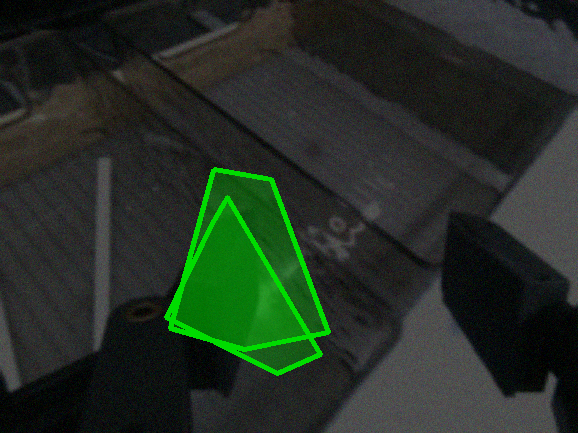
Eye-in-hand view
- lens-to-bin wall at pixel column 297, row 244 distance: 18cm
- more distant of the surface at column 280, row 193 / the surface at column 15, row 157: the surface at column 15, row 157
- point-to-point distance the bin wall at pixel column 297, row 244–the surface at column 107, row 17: 21cm
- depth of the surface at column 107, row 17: 26cm
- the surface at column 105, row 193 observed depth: 27cm
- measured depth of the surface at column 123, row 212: 26cm
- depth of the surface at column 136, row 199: 27cm
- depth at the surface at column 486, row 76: 26cm
